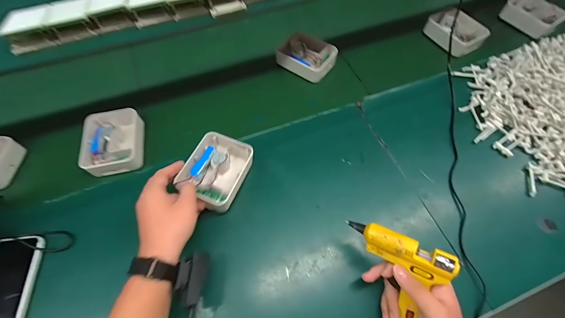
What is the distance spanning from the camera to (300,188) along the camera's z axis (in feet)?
1.66

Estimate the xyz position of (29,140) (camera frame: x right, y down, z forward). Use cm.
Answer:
(-52.5, -3.8, 56.4)

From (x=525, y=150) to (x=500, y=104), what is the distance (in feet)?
0.35

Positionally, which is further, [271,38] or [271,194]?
[271,38]

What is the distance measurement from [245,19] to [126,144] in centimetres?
49.3

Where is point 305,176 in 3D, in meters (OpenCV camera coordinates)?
(0.044, 0.033, 0.518)

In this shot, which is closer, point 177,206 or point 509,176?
point 177,206

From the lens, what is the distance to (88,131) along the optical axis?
54.8cm

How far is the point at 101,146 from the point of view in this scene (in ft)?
1.76

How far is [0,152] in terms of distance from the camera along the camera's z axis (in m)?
0.52

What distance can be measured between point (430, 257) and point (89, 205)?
22.08 inches

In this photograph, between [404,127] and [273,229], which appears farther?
[404,127]

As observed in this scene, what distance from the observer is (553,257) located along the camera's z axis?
1.544ft

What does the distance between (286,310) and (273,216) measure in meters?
0.15

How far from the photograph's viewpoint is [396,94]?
0.60m

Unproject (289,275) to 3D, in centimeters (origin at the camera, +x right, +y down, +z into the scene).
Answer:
(1.2, 18.9, 44.2)

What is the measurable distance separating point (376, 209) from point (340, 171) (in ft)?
0.31

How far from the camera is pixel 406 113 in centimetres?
57.8

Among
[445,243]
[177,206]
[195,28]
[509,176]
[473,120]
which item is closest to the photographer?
[177,206]

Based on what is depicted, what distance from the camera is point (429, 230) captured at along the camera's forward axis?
478 mm

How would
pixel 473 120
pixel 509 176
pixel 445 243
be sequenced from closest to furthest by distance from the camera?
pixel 445 243, pixel 509 176, pixel 473 120

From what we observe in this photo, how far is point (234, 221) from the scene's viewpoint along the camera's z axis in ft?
1.56

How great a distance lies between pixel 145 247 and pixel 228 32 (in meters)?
0.66
